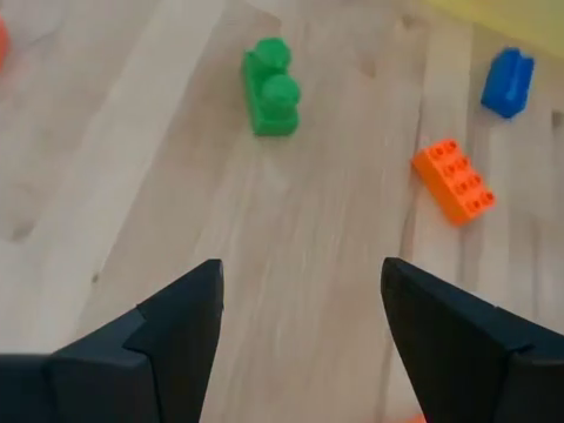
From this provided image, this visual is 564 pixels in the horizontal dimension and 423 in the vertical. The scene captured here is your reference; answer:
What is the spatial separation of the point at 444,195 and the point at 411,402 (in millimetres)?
151

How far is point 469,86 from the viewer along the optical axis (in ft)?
1.19

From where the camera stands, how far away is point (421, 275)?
9.3 centimetres

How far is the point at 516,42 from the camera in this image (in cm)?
40.5

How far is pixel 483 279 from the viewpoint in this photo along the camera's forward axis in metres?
0.29

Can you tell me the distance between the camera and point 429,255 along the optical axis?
0.29m

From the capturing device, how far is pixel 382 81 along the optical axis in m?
0.34

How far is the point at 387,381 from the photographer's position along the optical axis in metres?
0.25

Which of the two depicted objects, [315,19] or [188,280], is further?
[315,19]

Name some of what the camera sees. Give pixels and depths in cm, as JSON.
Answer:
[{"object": "green block", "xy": [272, 87], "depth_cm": 26.0}]

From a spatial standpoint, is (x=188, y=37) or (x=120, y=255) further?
(x=188, y=37)

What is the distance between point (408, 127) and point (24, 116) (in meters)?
0.29

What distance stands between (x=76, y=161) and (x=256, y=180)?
118 mm

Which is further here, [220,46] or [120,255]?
[220,46]

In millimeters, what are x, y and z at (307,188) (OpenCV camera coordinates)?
(18, -17, 279)

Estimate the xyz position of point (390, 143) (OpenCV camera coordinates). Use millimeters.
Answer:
(88, -55, 314)

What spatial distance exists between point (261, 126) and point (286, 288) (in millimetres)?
114

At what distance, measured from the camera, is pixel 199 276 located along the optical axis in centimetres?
9.2
